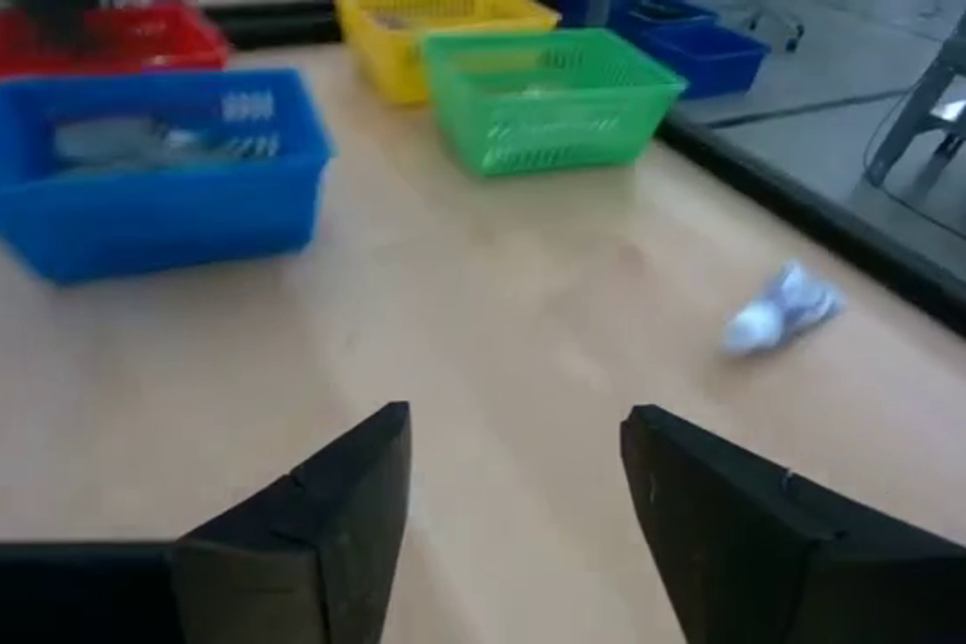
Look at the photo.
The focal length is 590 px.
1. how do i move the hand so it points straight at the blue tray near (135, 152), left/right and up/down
You'd go 17.3 cm to the left and 3.5 cm up.
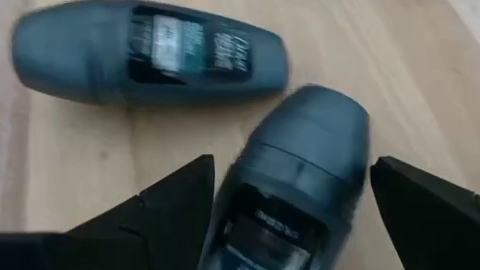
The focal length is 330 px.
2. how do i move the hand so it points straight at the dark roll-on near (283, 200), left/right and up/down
You'd go 0.4 cm to the left and 0.0 cm down.
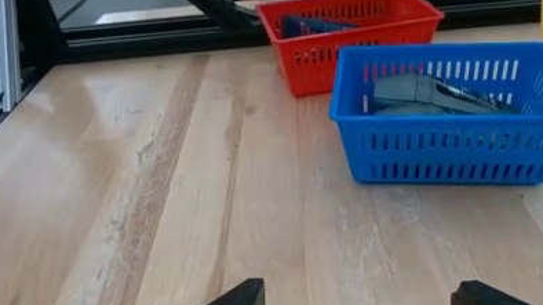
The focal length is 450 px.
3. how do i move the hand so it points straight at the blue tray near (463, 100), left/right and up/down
You'd go 9.4 cm to the right and 2.4 cm up.
